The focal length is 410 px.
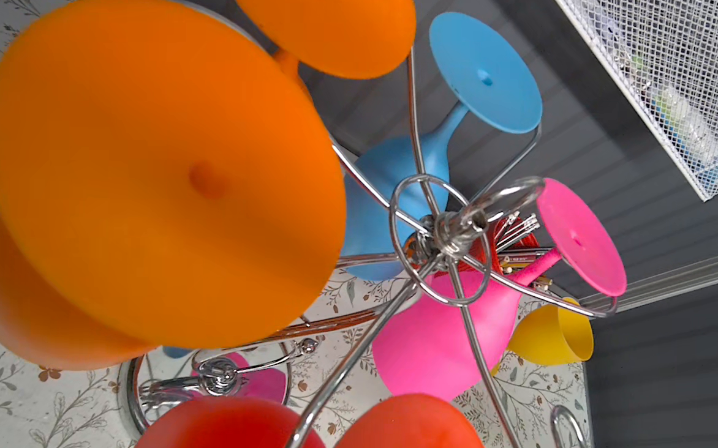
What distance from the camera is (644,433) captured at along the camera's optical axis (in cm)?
69.8

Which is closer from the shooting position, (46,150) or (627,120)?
(46,150)

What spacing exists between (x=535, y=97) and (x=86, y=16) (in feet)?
0.700

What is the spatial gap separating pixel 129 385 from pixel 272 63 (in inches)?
13.12

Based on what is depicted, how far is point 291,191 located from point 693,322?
919 mm

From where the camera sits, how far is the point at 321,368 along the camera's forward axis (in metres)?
0.472

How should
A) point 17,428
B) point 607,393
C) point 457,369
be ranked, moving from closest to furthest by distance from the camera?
point 457,369 → point 17,428 → point 607,393

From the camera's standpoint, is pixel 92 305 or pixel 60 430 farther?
pixel 60 430

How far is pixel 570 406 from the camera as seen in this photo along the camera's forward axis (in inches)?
27.82

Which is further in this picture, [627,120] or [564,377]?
[564,377]

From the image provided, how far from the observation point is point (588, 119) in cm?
53.3

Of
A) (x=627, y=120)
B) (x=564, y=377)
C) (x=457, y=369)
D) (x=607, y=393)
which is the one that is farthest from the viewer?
(x=607, y=393)

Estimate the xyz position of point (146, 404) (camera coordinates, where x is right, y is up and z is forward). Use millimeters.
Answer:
(-175, -144, 363)

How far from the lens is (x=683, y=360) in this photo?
0.695 m

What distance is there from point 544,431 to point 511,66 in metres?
0.624

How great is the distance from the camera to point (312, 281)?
0.374ft

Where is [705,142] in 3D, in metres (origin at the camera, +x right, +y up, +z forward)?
(0.344, 0.077, 0.371)

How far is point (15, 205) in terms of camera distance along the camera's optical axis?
0.276 feet

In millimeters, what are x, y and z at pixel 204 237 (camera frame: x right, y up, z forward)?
(-34, -4, 102)

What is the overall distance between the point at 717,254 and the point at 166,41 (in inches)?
37.03

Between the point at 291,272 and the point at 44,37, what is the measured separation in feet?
0.209

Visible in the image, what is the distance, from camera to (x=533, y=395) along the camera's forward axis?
2.158ft

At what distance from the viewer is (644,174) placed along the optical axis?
0.584 m
